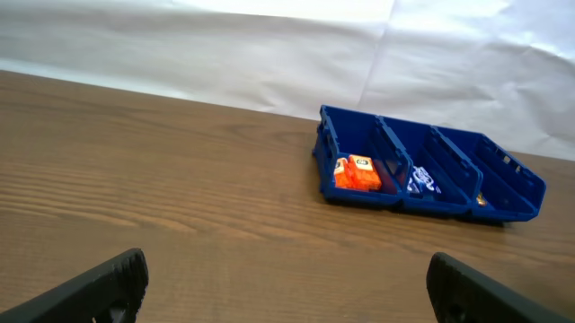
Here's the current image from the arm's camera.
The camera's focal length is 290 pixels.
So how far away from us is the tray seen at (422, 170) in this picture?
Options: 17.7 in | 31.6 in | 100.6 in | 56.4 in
17.7 in
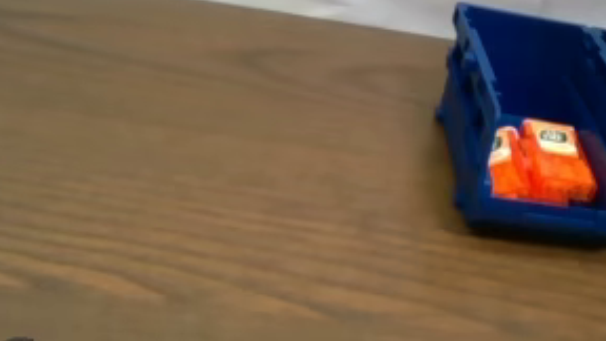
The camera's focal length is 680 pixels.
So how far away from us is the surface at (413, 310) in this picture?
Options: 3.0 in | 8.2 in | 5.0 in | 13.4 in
13.4 in
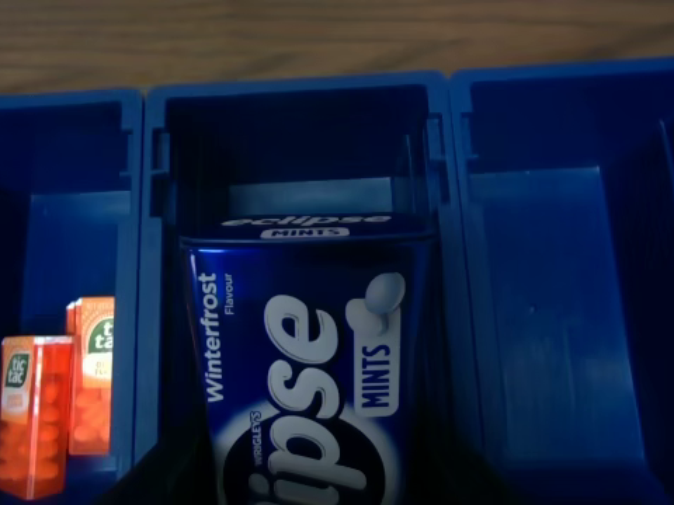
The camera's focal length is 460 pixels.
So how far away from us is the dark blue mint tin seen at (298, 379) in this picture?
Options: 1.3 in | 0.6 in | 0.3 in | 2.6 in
2.6 in
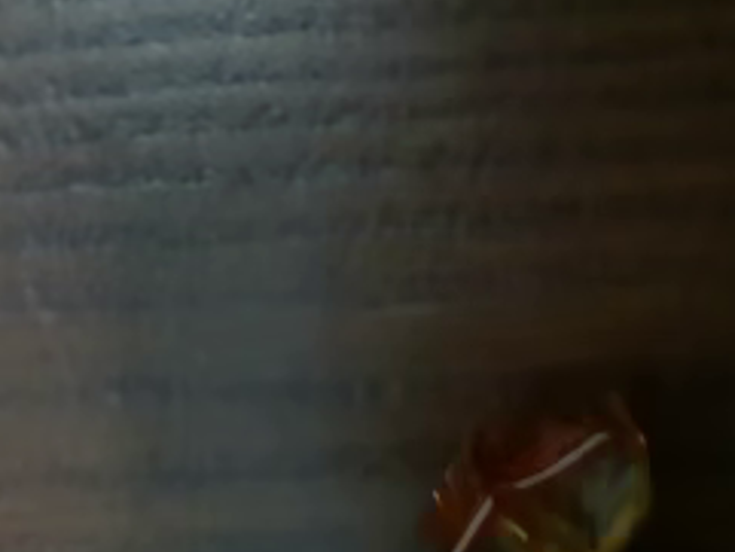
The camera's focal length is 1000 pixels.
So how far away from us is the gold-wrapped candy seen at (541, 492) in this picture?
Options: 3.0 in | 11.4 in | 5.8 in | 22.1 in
3.0 in
